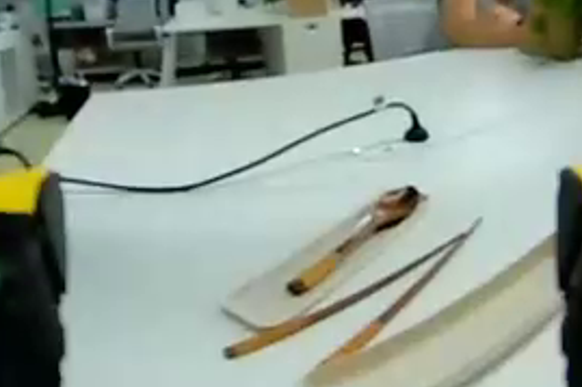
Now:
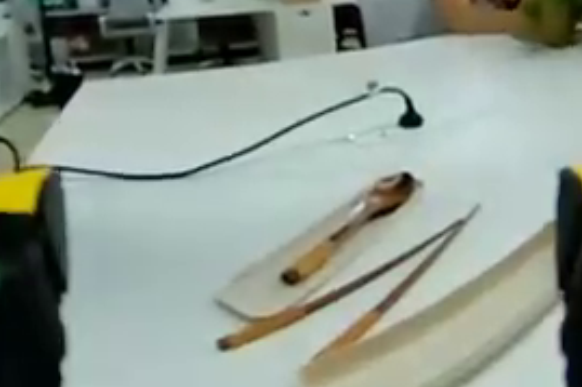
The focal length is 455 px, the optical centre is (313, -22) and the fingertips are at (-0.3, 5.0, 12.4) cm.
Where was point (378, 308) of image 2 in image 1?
[381, 318]
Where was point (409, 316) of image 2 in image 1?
[412, 326]
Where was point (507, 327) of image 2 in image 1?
[507, 336]
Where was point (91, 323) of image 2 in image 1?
[95, 330]
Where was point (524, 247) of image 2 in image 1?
[525, 259]
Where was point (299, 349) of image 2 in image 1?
[304, 357]
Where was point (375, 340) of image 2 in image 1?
[378, 348]
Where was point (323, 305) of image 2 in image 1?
[327, 315]
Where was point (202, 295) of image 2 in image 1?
[208, 304]
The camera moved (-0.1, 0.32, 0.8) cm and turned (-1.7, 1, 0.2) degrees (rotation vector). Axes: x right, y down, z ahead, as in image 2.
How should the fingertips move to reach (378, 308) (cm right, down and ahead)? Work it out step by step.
Same point in image 1: (381, 318)
Lens distortion: too large to triangulate
Depth ≈ 24.4 cm
Right of the camera ≈ 4.4 cm
Down from the camera ≈ 22.1 cm
From the fingertips = (right, down, depth) - fingertips = (4.4, 22.1, 24.4) - (-0.3, 5.0, 12.4) = (4.7, 17.1, 12.0) cm
If I closed now, would that point be between the fingertips? no
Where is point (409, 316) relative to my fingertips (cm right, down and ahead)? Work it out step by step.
Same point in image 1: (412, 326)
Lens distortion: too large to triangulate
Depth ≈ 23.1 cm
Right of the camera ≈ 6.3 cm
Down from the camera ≈ 22.1 cm
From the fingertips = (right, down, depth) - fingertips = (6.3, 22.1, 23.1) - (-0.3, 5.0, 12.4) = (6.6, 17.1, 10.7) cm
If I closed now, would that point be between the fingertips? no
